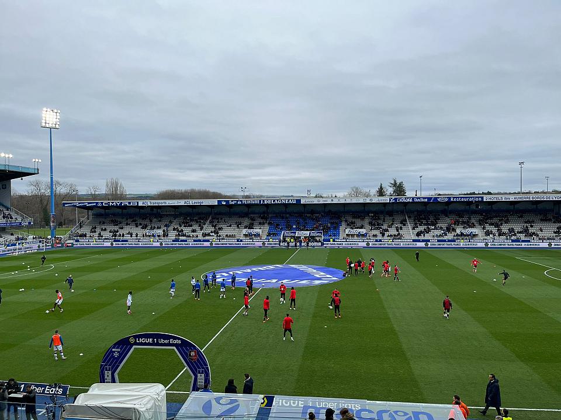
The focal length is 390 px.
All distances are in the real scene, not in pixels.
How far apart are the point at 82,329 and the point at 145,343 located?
32.8ft

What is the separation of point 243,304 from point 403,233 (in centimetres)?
4603

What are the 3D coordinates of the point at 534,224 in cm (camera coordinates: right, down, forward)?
(4117, 232, 6297)

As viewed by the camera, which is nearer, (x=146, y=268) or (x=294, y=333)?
(x=294, y=333)

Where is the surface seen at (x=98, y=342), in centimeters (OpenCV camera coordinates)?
(-818, 595, 1745)

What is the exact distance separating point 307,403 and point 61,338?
13.5 m

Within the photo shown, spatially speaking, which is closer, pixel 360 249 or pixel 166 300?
pixel 166 300

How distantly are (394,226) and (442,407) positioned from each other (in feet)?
194

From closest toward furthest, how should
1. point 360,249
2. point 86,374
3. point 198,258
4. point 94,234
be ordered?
point 86,374, point 198,258, point 360,249, point 94,234

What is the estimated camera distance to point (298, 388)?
12672mm

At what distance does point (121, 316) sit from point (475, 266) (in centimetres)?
3048

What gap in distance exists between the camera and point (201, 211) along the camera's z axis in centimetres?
7706

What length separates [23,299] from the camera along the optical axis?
85.3 feet

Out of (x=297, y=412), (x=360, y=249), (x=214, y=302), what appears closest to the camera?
(x=297, y=412)

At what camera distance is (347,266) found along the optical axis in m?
37.8

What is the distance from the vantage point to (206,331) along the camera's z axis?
18906 millimetres

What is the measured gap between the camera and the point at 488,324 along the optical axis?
64.1ft

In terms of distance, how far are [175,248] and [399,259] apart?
3473 cm

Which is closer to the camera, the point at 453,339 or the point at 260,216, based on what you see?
the point at 453,339

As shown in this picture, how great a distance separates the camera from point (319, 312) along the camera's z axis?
22.1 meters

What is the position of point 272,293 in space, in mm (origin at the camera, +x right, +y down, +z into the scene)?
(-601, 5903, 27531)

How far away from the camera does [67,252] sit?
56625 mm

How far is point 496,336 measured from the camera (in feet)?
57.7
